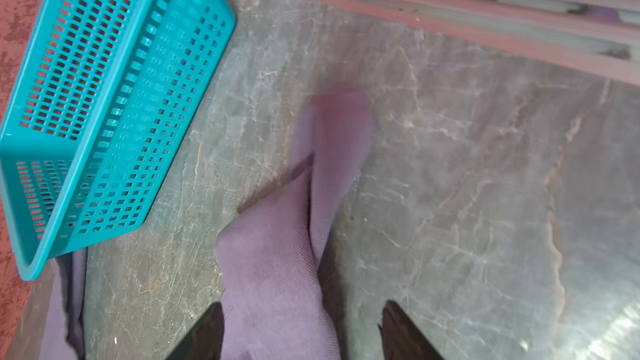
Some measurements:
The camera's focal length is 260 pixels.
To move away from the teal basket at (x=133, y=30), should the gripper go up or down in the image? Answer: down
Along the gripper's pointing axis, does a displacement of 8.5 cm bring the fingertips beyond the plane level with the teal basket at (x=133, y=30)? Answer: no
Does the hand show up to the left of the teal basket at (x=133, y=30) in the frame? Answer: no
